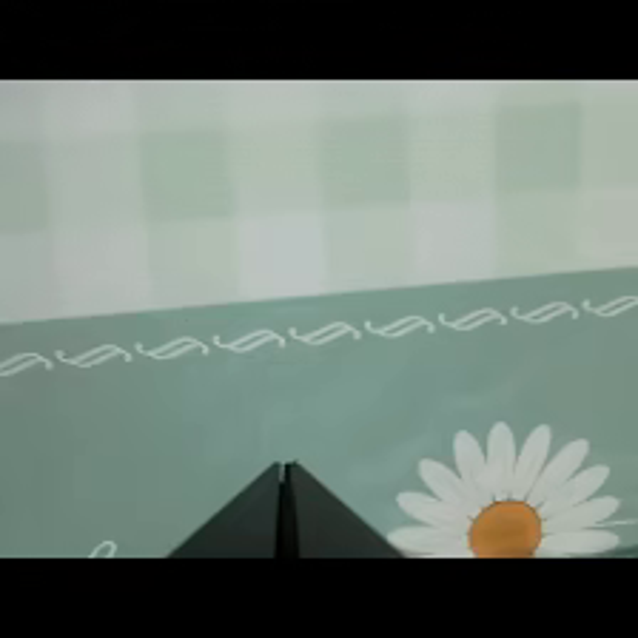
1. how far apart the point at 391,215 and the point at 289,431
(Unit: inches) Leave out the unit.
4.5
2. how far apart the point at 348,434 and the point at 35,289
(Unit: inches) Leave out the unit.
6.5
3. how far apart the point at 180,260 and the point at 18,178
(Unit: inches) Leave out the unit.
3.1
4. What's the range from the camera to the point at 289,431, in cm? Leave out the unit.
32.3
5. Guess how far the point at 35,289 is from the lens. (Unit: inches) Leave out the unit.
11.7
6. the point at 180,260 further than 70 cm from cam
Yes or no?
No.
